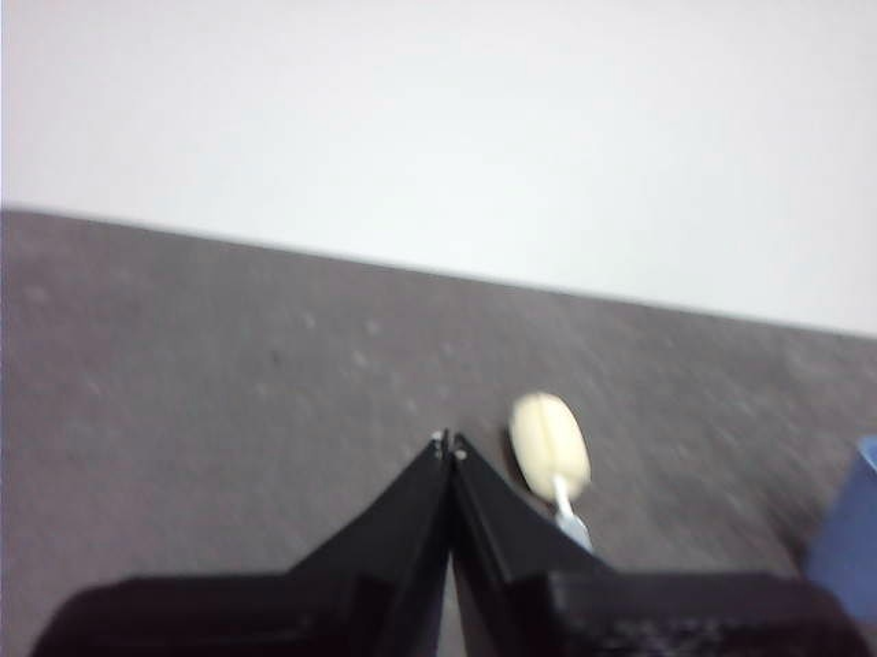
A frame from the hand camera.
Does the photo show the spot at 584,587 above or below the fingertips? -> below
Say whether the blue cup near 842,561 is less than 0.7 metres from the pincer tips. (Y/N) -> Y
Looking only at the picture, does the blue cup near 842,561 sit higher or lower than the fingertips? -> lower
